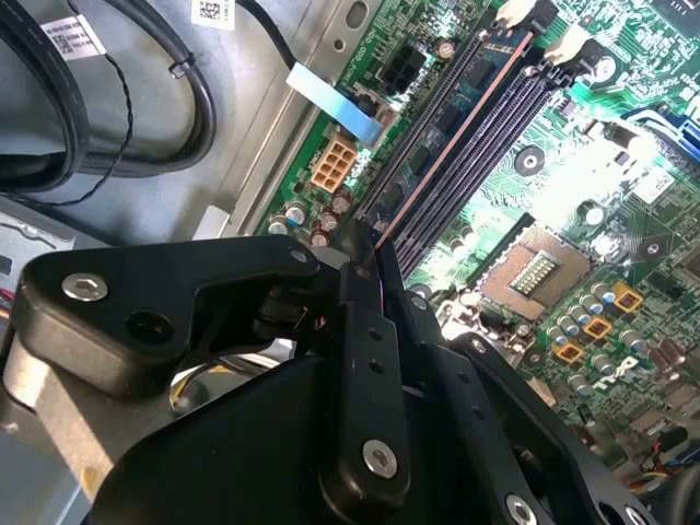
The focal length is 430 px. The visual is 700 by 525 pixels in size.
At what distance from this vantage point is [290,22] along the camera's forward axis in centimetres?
15.9

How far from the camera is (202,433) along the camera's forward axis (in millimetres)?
62

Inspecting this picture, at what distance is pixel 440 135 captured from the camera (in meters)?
0.16

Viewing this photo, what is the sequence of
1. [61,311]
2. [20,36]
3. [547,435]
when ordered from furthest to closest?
[20,36]
[547,435]
[61,311]

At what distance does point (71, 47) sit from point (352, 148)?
110mm

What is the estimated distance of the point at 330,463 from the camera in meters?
0.06

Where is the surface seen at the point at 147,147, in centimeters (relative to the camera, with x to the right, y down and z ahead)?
(-8.6, -4.9, 18.2)

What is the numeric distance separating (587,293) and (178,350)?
195 millimetres

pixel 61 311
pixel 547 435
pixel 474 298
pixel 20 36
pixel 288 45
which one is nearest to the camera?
pixel 61 311

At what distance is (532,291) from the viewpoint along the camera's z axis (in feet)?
0.66

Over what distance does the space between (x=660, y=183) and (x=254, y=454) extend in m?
0.19

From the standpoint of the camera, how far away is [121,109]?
0.569 ft

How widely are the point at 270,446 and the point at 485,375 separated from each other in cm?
6.1

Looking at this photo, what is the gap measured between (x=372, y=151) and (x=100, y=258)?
11.0cm

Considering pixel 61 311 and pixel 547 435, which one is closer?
pixel 61 311

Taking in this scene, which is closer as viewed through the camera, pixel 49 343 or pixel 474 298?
pixel 49 343

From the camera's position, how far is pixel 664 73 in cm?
15.6

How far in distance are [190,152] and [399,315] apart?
0.376 ft

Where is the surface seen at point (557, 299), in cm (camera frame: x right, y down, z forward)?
(9.8, 1.8, 20.3)

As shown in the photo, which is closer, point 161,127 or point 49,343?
point 49,343

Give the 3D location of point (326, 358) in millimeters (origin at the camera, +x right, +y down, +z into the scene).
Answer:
(-5, 20, 90)

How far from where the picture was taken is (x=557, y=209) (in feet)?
0.60

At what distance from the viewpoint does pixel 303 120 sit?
0.567 feet
